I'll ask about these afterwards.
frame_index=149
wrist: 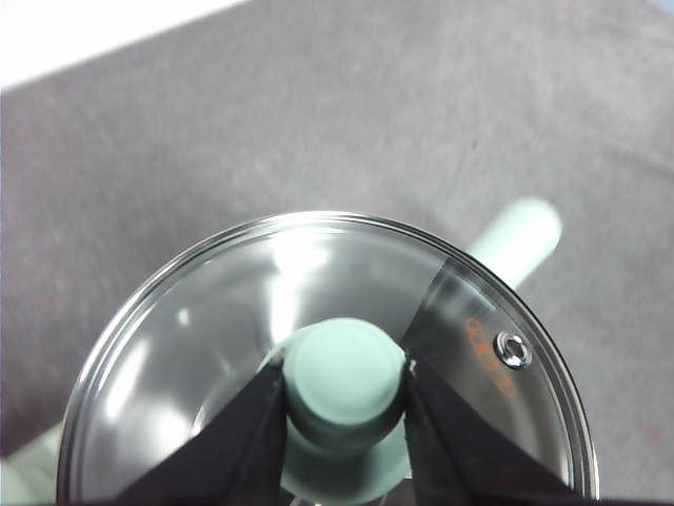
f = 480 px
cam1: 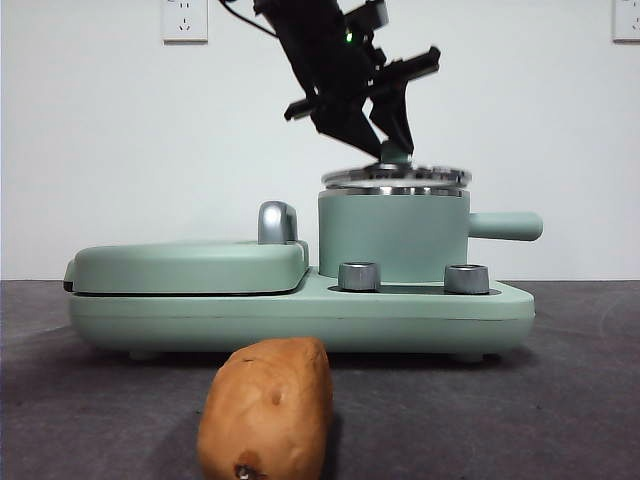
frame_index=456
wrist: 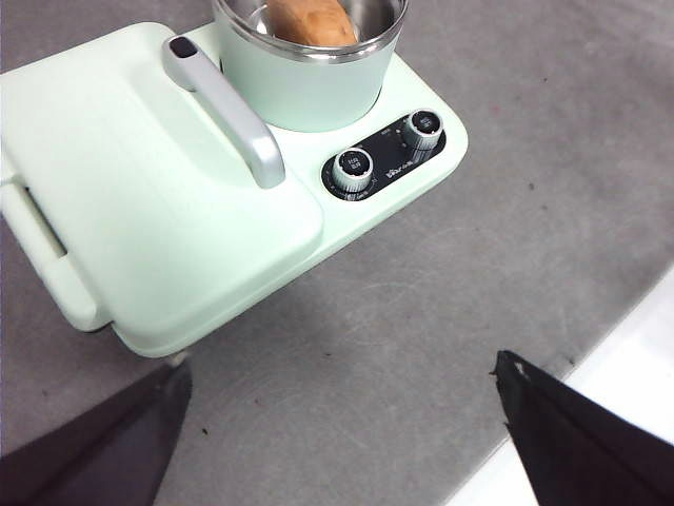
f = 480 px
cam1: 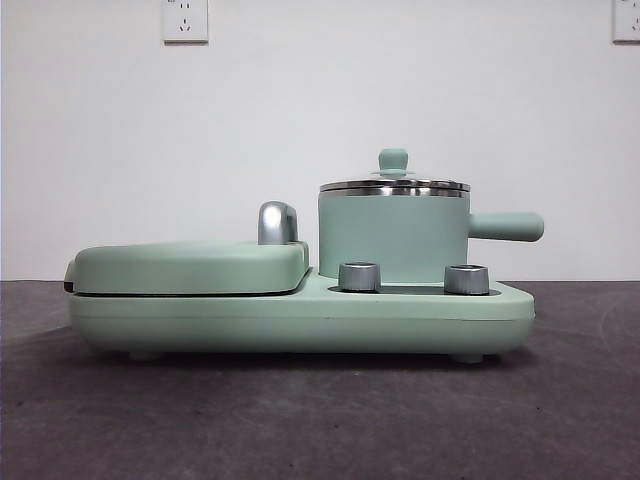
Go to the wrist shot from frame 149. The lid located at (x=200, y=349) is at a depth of 169 millimeters.
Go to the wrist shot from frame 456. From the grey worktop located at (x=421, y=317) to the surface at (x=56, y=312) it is 304 millimeters.
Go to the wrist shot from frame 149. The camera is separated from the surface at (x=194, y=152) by 393 millimeters.
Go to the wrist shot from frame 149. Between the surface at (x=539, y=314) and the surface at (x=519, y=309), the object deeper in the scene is the surface at (x=539, y=314).
